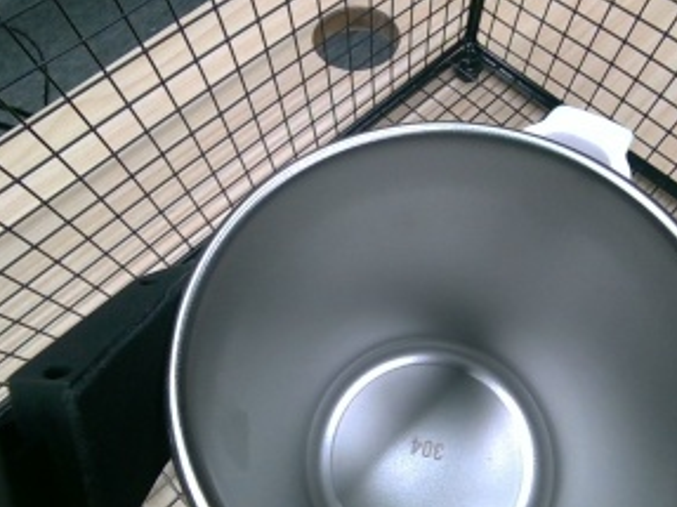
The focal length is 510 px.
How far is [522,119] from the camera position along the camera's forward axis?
0.863 ft

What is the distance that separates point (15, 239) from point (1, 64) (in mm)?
1212

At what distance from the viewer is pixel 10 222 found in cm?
26.1

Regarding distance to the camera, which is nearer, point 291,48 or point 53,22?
point 291,48

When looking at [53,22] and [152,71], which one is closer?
[152,71]

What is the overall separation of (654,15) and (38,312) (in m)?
0.37

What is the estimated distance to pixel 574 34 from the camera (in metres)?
0.29

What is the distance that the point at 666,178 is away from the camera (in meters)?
0.23

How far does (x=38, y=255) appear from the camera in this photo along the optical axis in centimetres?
25.1

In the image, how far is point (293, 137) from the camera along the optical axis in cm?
24.3

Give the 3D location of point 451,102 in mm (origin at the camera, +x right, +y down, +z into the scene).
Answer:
(61, -81, 271)

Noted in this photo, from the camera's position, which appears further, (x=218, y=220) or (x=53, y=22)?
(x=53, y=22)

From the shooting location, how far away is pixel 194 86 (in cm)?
28.9

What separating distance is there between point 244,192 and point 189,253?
0.04 meters

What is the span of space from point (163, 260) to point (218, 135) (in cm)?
7.5

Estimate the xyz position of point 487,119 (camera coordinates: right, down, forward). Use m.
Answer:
(0.079, -0.071, 0.265)

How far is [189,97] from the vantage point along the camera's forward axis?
0.29 m
